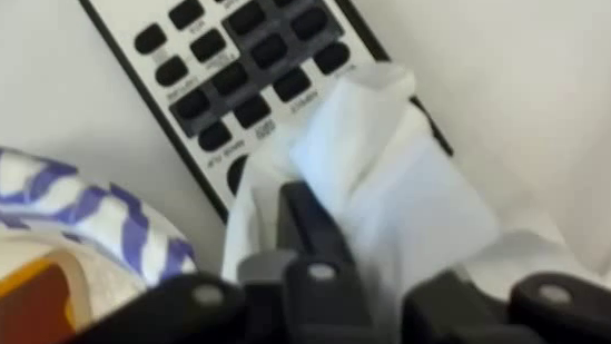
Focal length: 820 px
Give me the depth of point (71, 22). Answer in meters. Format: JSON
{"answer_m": 0.202}
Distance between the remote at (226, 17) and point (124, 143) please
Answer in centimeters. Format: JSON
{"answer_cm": 4.4}
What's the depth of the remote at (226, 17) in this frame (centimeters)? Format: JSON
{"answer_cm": 18.5}
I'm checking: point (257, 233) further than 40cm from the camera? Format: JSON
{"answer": false}
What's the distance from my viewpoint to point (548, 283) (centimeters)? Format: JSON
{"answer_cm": 13.1}
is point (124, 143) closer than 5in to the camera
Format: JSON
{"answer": false}
